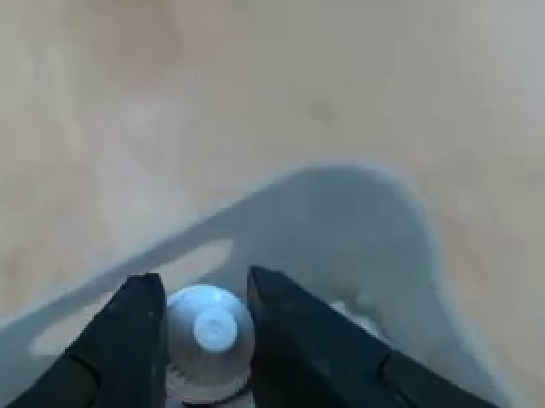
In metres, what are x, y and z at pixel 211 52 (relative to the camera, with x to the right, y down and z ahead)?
(-0.026, -0.062, 0.269)

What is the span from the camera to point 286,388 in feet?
0.28

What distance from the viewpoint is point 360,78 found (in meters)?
0.26

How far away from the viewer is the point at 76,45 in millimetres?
271

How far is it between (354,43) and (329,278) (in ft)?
0.37

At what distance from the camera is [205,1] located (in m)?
0.28

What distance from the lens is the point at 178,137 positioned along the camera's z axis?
0.25 m

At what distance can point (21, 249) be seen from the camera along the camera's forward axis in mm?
235

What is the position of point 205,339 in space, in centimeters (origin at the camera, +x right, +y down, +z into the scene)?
(-1.0, 2.0, 9.7)

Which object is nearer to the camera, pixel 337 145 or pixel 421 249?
pixel 421 249

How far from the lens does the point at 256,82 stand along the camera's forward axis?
26.4cm

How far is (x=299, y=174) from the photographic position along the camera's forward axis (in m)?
0.16

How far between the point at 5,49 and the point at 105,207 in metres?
0.09

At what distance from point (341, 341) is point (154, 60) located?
0.21 metres

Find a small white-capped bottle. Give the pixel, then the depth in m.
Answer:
(209, 325), 0.097 m

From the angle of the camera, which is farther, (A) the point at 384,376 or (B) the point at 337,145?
(B) the point at 337,145

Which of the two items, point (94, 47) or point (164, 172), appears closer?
point (164, 172)

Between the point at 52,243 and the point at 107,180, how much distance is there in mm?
32
